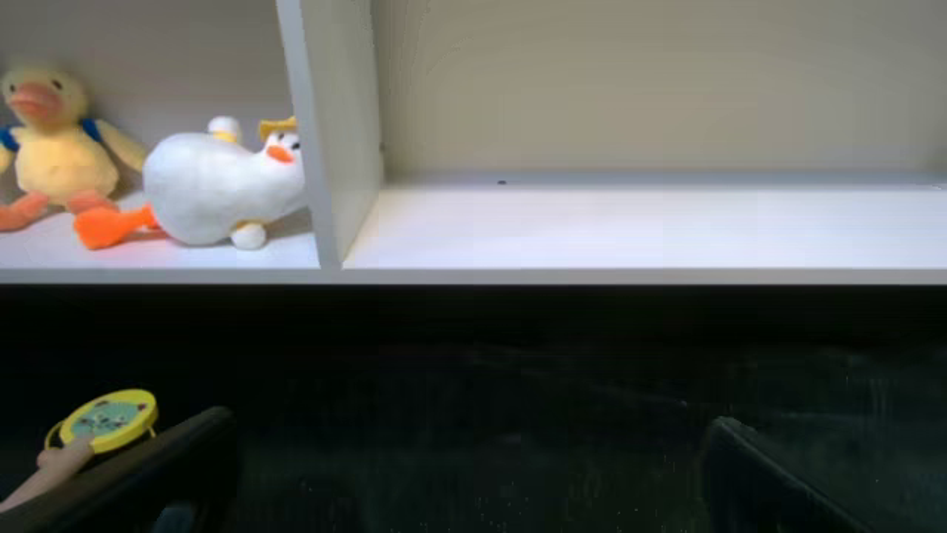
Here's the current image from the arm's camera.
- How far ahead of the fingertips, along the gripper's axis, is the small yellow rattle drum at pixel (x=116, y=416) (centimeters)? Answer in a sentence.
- The remaining forward travel before the fingers are even with the small yellow rattle drum at pixel (x=116, y=416) is 13.9 centimeters.
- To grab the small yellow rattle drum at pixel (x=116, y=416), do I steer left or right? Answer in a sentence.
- From the hand's current position, the small yellow rattle drum at pixel (x=116, y=416) is to the left.
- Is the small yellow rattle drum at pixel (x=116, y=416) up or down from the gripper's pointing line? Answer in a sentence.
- In the tool frame, pointing straight at the small yellow rattle drum at pixel (x=116, y=416) requires the gripper to move down.
